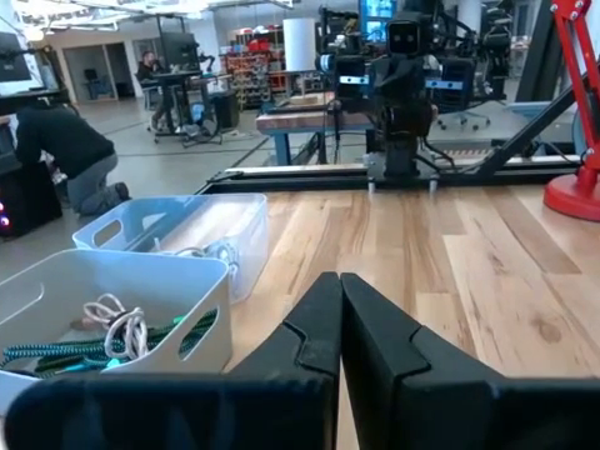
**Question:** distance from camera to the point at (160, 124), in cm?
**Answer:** Approximately 543.4 centimetres.

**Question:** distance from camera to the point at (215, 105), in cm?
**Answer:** Approximately 518.4 centimetres.

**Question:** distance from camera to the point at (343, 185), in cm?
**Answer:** Approximately 76.3 centimetres.

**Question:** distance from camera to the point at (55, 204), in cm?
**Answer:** Approximately 349.1 centimetres.

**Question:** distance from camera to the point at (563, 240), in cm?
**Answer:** Approximately 49.3 centimetres.

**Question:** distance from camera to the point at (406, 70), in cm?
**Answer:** Approximately 51.4 centimetres.

